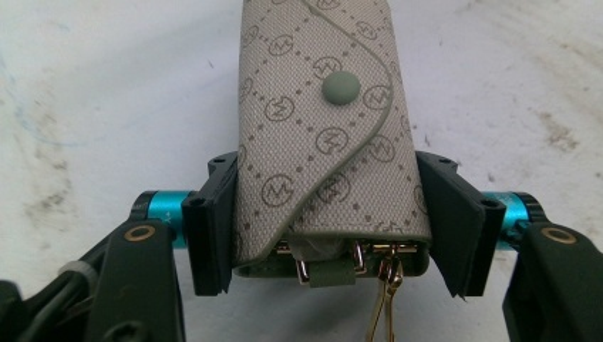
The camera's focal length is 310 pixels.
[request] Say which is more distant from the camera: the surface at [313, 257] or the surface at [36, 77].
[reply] surface at [36, 77]
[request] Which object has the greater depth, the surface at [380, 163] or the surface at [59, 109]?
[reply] surface at [59, 109]
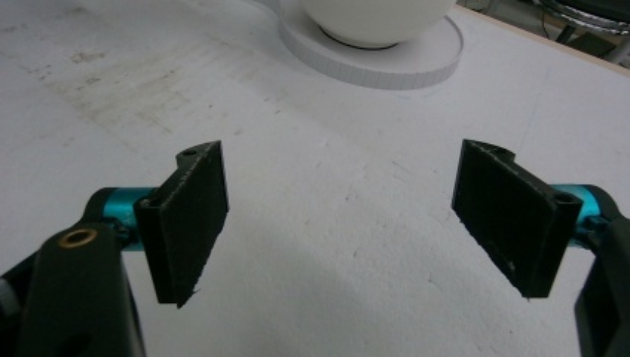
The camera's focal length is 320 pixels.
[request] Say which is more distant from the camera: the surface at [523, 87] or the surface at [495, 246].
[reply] surface at [523, 87]
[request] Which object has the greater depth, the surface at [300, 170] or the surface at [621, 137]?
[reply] surface at [621, 137]
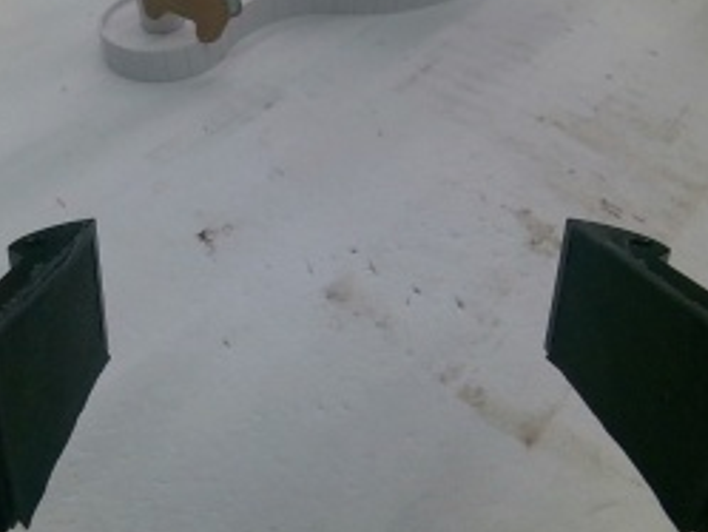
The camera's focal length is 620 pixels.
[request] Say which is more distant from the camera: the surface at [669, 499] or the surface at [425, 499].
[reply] surface at [425, 499]
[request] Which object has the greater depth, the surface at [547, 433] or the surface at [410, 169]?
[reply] surface at [410, 169]
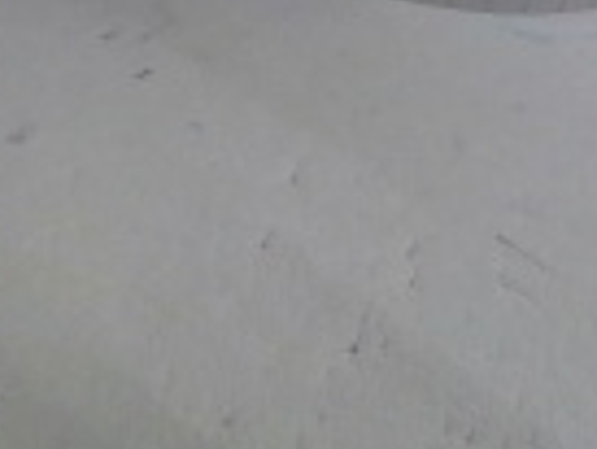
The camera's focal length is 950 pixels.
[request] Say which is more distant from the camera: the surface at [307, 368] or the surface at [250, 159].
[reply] surface at [250, 159]
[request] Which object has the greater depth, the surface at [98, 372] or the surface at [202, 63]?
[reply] surface at [202, 63]
